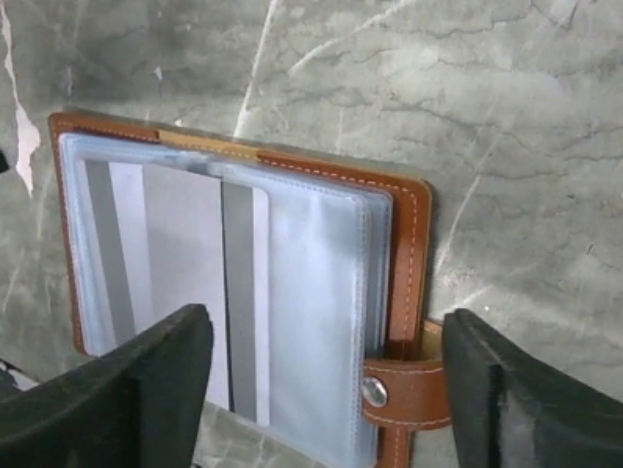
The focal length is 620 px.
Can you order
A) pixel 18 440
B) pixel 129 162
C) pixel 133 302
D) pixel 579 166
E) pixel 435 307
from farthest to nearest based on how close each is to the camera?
pixel 133 302 > pixel 129 162 > pixel 435 307 > pixel 579 166 > pixel 18 440

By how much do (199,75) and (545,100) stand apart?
0.359 feet

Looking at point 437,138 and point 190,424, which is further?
point 437,138

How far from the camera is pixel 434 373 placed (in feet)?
0.541

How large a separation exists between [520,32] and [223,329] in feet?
0.431

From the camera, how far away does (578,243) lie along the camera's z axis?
147 millimetres

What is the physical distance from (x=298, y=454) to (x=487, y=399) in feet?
0.489

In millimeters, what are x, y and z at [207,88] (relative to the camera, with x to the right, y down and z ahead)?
(-33, -47, 200)

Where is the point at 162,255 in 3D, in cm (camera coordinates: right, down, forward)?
(-5.2, 0.8, 21.9)

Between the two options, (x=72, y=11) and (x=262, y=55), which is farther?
(x=72, y=11)

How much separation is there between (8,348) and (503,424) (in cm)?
30.9

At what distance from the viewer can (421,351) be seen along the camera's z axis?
179 millimetres

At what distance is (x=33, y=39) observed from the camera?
24.2 cm

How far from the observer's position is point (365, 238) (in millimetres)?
168

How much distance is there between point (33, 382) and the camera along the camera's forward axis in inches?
12.73

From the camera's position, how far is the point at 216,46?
0.193 metres

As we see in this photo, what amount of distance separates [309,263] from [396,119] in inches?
1.92

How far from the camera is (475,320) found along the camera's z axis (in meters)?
0.129

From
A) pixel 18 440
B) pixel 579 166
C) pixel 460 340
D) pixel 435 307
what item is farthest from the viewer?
pixel 435 307

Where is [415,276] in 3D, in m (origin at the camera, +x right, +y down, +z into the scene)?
(0.029, 0.012, 0.170)

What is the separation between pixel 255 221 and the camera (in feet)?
0.620

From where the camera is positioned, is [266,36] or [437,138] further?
[266,36]

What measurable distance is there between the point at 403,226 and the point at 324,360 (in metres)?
0.050
